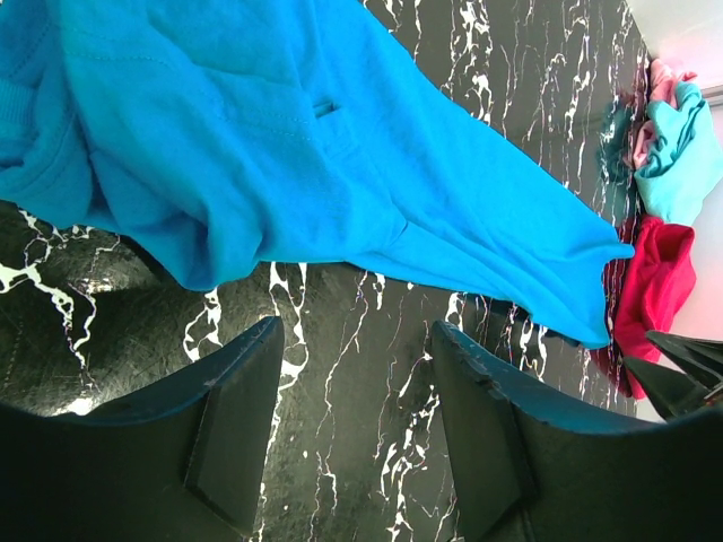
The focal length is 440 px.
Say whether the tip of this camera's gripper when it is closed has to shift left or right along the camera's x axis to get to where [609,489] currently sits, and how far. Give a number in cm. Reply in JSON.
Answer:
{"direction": "right", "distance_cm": 3.0}

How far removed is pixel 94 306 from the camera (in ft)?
0.587

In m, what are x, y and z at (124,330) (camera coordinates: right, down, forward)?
(-0.102, 0.024, 0.187)

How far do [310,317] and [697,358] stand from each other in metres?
0.424

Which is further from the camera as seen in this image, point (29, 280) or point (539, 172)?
point (539, 172)

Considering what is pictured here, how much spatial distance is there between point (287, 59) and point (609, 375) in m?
0.630

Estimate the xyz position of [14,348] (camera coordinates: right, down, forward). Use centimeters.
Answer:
(-12.9, 2.7, 16.1)

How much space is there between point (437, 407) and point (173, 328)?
21.8 cm

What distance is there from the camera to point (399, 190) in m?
0.275

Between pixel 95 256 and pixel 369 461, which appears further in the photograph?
pixel 369 461

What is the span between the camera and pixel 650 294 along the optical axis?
633 millimetres

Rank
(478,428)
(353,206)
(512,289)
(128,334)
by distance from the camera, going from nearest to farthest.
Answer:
(478,428) → (128,334) → (353,206) → (512,289)

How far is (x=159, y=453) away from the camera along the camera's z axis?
0.061 meters

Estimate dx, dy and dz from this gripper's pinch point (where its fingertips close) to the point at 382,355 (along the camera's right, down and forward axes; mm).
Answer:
(15, 35, 149)

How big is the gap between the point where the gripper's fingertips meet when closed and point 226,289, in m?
0.097

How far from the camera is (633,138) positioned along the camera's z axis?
0.682 m

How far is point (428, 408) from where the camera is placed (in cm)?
33.7

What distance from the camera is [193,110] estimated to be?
6.25 inches

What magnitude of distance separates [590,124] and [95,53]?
1.867 ft

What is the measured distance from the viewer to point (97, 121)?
0.463 ft

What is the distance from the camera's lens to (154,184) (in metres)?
0.157

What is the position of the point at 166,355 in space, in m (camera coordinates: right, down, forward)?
(-0.090, 0.036, 0.200)

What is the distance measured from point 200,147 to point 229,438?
11.3 cm

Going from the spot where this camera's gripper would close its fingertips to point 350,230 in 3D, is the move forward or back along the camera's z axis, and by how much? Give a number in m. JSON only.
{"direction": "forward", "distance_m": 0.074}

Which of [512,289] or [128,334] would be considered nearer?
[128,334]

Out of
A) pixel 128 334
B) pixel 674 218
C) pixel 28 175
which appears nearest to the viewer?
pixel 28 175

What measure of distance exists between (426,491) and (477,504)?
0.272m
